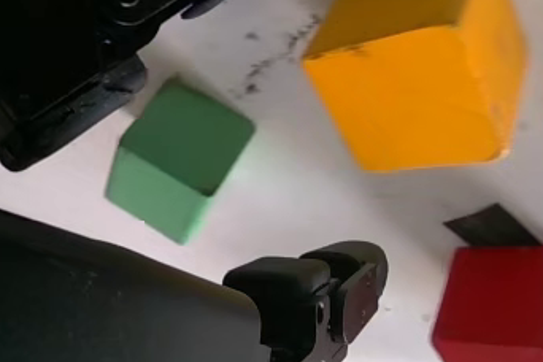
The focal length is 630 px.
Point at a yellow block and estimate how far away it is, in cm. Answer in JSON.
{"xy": [418, 53], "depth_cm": 16.2}
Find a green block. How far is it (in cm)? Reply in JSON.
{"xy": [181, 159], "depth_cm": 26.1}
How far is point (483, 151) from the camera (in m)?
0.172
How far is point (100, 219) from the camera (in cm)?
41.1
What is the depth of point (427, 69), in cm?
16.4
